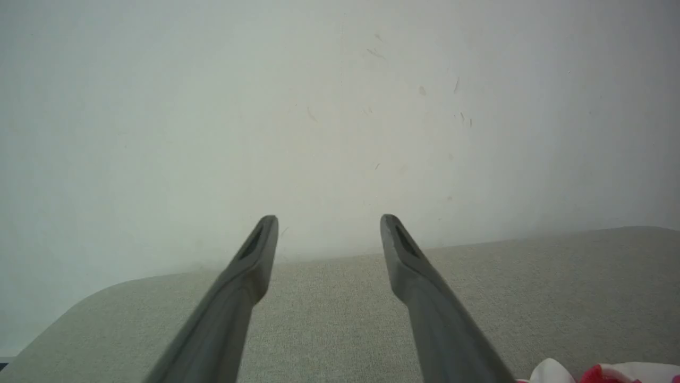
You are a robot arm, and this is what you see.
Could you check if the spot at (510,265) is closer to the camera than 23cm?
No.
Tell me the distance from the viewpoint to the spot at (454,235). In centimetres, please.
60.6cm.
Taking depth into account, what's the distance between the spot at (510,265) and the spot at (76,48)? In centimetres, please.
71.0cm.
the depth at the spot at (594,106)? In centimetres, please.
52.9cm.
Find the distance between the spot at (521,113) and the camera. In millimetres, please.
515mm.
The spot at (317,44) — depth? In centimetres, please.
42.4cm.
